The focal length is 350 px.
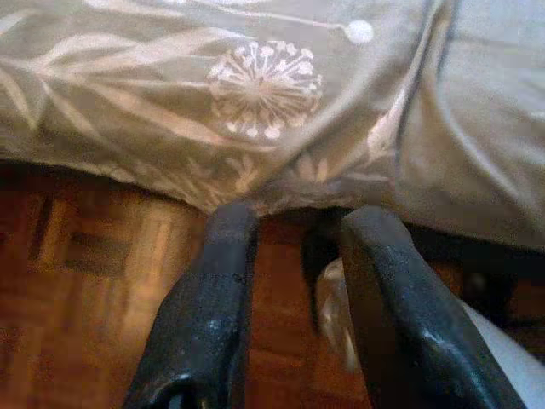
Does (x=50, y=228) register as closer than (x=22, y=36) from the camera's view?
No

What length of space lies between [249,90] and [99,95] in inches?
4.84

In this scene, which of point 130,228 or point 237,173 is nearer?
point 237,173

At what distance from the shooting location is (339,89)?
25.7 cm

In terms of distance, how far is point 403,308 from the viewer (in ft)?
0.20

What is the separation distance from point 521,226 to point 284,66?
0.751ft

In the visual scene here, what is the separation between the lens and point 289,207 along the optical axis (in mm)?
312

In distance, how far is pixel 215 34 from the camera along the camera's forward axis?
0.868ft

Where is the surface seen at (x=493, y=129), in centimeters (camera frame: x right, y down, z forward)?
(16.3, -5.6, 25.1)

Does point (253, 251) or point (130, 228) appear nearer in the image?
point (253, 251)

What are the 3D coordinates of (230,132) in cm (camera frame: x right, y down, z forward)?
(-3.5, -5.6, 26.8)

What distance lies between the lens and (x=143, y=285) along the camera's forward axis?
67.4cm

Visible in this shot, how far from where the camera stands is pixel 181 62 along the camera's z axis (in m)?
0.26

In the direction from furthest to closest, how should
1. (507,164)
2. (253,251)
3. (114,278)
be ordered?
(114,278) → (507,164) → (253,251)

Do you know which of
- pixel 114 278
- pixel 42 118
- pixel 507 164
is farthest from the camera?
pixel 114 278

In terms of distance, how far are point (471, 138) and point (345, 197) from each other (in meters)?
0.10

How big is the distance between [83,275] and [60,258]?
0.204 ft

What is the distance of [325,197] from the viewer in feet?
0.95

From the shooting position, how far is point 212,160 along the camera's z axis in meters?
0.28

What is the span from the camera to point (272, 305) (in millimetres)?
675

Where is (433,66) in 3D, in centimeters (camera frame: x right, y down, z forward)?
(12.0, -10.3, 25.5)

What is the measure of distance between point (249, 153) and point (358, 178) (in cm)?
8.8

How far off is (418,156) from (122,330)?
2.113 ft
